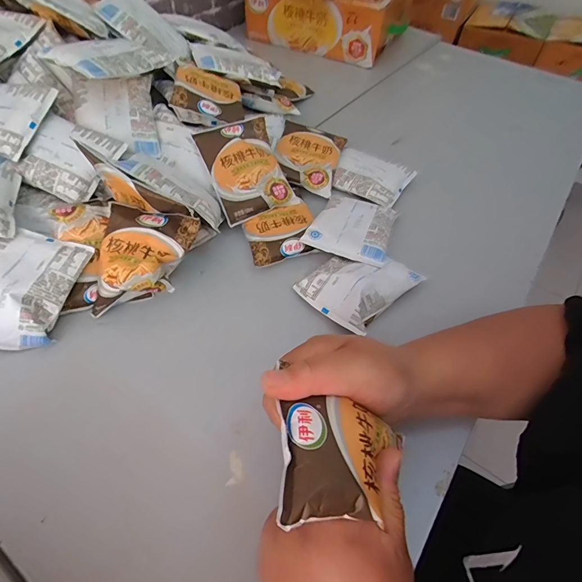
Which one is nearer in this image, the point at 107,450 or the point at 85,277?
the point at 107,450

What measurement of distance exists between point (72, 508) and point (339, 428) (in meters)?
0.227

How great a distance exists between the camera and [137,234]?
0.374m

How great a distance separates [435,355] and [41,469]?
326 millimetres

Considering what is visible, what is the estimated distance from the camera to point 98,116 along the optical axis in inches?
17.87

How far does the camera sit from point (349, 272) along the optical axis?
405 millimetres

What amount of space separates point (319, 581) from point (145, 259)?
29.2 centimetres

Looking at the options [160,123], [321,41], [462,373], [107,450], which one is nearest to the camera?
[462,373]

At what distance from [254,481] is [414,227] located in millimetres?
1694

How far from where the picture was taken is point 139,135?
0.467 m

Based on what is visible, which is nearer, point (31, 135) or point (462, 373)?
point (462, 373)

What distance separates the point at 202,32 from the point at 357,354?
1.894 ft

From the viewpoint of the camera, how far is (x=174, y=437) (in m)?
0.321

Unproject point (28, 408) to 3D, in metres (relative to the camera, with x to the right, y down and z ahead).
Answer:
(-0.233, 0.104, 0.330)

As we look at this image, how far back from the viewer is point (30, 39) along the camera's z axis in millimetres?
467

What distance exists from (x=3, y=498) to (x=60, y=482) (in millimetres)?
39

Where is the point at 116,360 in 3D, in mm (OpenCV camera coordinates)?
(-168, 67, 357)

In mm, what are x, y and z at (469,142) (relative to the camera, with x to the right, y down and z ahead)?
(586, -486, 1220)

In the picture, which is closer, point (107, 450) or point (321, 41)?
point (107, 450)

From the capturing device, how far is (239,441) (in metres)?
0.319

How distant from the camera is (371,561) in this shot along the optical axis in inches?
7.45

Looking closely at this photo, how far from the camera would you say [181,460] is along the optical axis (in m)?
0.312

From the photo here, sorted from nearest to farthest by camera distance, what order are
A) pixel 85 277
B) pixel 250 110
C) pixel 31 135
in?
1. pixel 85 277
2. pixel 31 135
3. pixel 250 110
